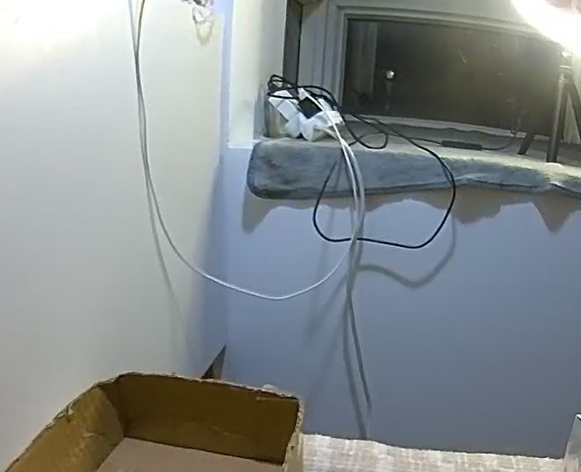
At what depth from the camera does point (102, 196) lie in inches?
19.51

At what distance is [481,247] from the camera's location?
2.412 feet

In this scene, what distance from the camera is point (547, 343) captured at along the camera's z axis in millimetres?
739

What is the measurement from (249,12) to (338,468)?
2.289ft

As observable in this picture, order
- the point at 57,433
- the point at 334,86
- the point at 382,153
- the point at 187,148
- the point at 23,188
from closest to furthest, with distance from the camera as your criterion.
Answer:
the point at 57,433 < the point at 23,188 < the point at 187,148 < the point at 382,153 < the point at 334,86

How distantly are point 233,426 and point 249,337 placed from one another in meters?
0.467

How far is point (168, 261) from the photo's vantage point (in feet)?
2.124

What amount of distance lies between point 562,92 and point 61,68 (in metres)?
0.748

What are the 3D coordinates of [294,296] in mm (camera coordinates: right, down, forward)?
(6, 92, 821)

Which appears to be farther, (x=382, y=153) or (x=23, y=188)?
(x=382, y=153)

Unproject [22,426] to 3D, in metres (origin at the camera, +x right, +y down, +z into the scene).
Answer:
(-0.220, 0.135, 0.372)

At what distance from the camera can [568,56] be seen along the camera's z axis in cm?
79.4

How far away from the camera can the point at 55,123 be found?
0.413 m

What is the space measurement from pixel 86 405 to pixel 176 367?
1.012ft

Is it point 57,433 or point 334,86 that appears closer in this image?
point 57,433

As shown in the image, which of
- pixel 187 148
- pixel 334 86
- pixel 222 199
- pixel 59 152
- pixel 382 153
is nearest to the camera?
pixel 59 152

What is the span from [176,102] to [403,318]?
450 millimetres

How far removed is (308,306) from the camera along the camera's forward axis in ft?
2.688

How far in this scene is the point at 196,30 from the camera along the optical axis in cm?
65.9

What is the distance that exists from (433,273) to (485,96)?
875mm

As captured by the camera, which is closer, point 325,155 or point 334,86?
point 325,155

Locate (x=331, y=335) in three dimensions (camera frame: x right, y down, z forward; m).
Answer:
(0.062, 0.154, 0.819)

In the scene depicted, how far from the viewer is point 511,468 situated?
368 mm
